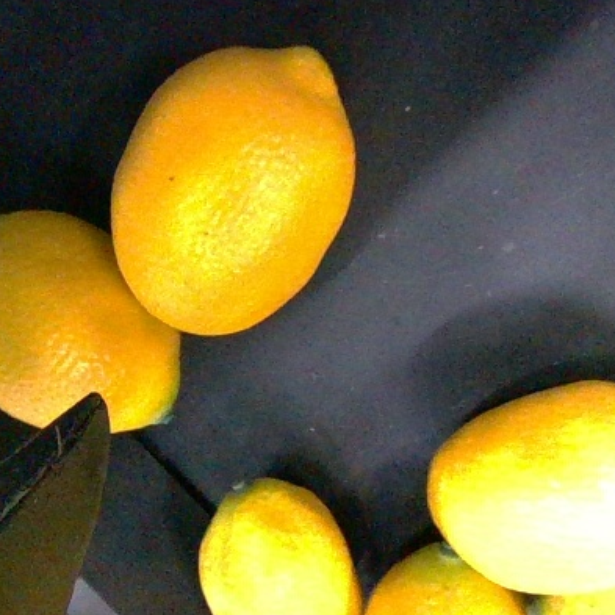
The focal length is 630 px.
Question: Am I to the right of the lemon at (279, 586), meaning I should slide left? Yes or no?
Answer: yes

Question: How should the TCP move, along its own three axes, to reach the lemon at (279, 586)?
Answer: left 0.019 m, then down 0.122 m, then forward 0.052 m

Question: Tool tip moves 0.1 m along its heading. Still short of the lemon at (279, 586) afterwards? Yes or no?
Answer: no

